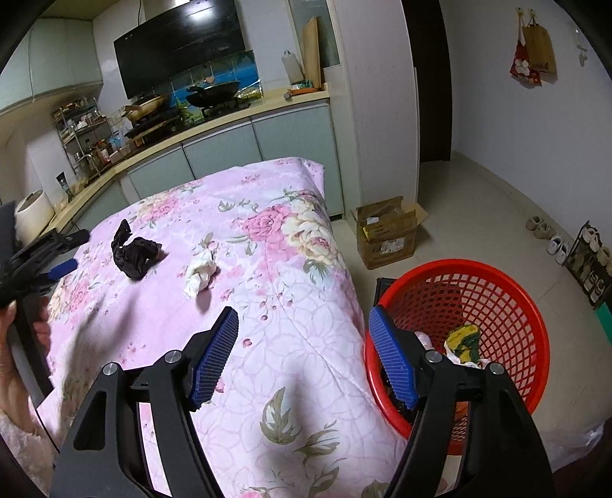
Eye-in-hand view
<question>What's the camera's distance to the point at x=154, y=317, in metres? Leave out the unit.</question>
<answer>0.23</answer>
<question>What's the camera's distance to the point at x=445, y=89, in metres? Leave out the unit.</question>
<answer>1.43</answer>
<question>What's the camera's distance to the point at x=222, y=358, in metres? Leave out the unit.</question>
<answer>0.09</answer>
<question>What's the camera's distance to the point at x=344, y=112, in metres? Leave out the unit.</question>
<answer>0.84</answer>
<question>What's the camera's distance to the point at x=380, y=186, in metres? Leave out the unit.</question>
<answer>1.01</answer>
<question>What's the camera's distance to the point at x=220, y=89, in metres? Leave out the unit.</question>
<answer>0.96</answer>
